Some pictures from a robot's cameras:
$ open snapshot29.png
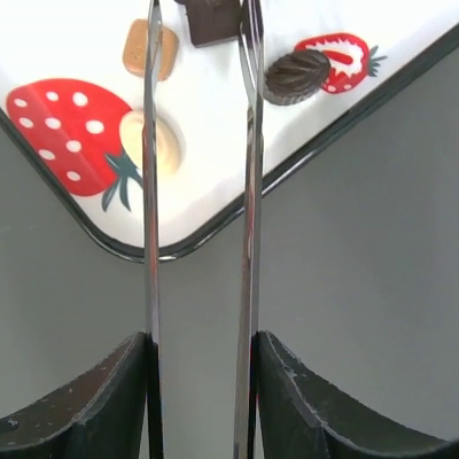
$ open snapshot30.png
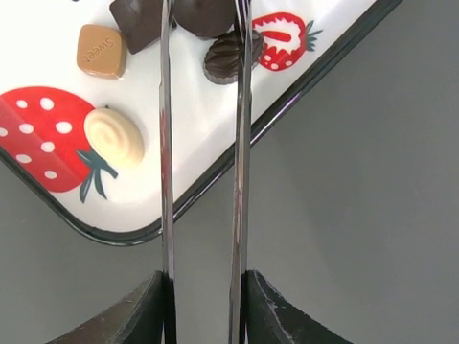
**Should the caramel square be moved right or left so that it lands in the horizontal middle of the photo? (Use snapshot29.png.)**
right

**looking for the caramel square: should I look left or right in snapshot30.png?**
left

